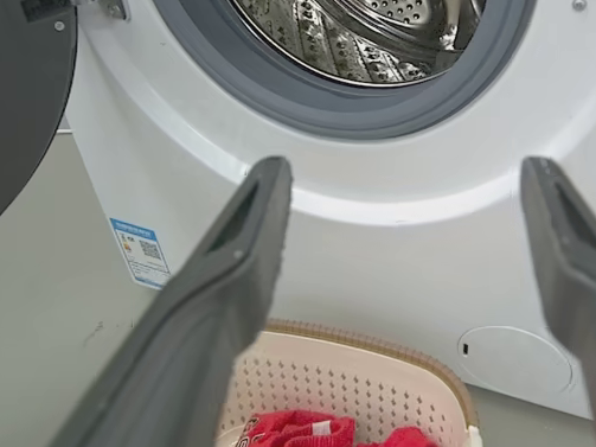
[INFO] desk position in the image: Not found.
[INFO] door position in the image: (19, 75)
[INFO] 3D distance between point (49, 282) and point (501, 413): 638 mm.
